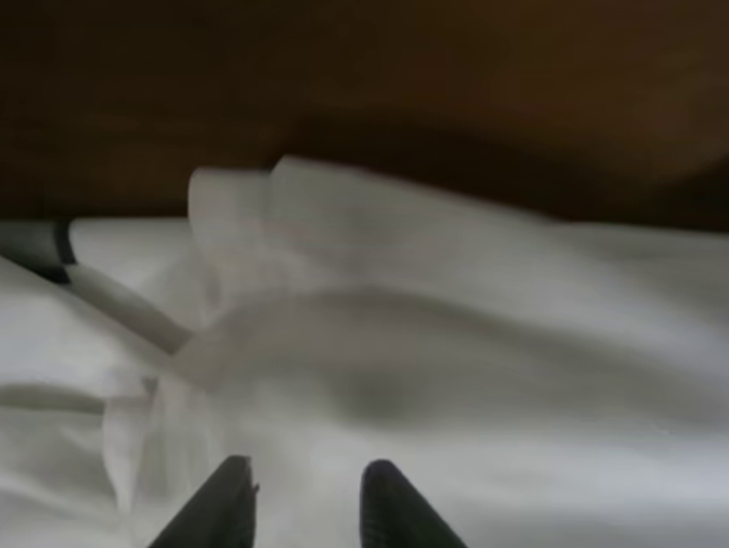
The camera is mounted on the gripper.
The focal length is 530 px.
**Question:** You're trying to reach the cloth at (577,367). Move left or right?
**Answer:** right

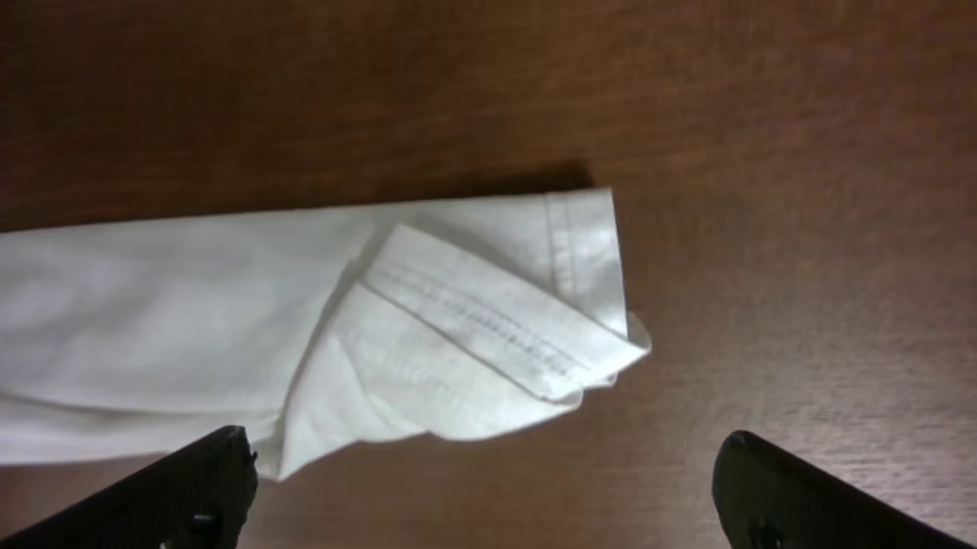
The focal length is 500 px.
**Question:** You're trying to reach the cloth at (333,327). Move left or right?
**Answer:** left

